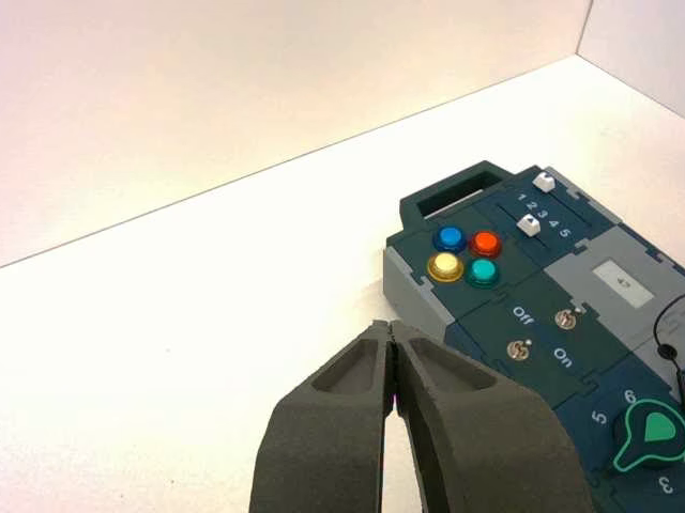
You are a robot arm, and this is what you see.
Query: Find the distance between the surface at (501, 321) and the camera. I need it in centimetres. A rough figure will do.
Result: 39
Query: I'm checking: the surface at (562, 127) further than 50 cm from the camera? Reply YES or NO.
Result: YES
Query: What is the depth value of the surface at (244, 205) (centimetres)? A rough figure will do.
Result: 61
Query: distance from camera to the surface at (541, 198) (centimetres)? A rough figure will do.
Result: 47
